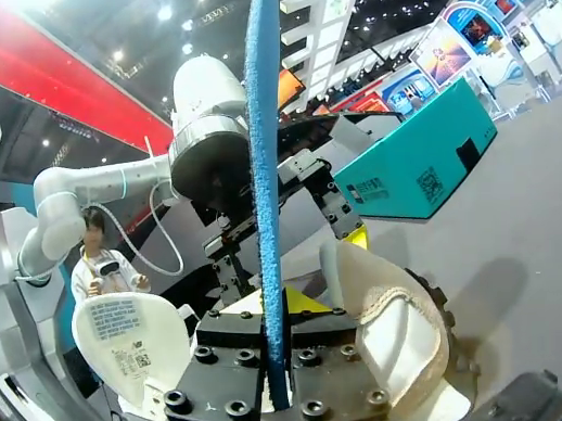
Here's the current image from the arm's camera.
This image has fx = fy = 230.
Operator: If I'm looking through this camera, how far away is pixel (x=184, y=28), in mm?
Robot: Approximately 3618 mm.
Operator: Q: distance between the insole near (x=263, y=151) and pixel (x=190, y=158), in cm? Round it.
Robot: Approximately 9 cm.
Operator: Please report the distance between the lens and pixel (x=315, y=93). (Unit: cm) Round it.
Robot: Approximately 674 cm.
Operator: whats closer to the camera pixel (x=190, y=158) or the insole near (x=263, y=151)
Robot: The insole near (x=263, y=151).
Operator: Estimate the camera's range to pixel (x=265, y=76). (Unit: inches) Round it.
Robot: Approximately 3 in.
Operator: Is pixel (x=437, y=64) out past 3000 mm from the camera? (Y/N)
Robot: Y.
